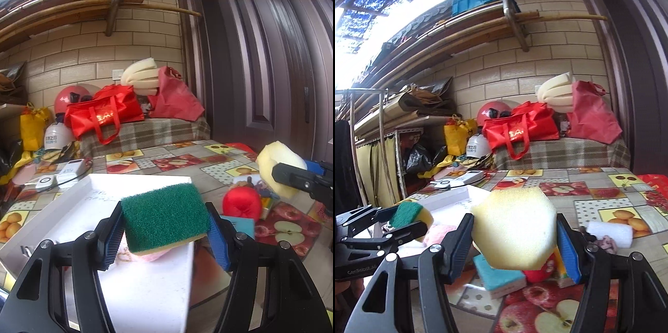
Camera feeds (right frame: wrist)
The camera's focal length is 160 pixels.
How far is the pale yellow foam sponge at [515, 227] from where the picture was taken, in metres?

0.105 m

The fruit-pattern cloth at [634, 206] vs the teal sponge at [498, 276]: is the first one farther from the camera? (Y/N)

Y

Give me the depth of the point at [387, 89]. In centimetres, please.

74.2 cm

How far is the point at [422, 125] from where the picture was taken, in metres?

1.077 m

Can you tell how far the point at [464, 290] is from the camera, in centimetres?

16.1 cm

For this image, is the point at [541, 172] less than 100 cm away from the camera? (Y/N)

Y

